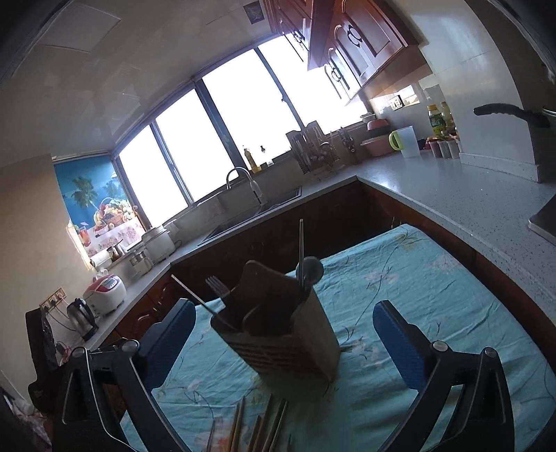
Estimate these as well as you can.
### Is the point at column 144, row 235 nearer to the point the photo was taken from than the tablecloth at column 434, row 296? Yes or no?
no

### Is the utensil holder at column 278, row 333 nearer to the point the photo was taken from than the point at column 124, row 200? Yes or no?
yes

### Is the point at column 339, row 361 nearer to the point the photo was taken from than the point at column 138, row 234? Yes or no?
yes

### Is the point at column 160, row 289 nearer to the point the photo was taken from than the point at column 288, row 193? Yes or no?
yes

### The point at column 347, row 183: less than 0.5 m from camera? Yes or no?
no

